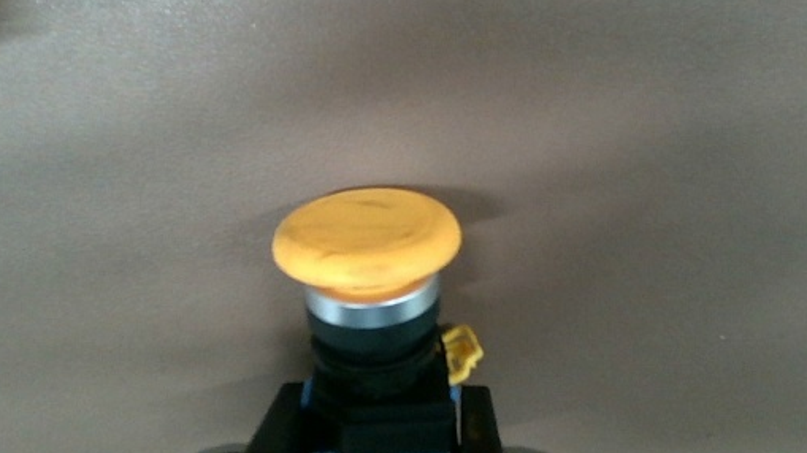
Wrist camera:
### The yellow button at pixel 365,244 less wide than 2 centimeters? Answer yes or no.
No.

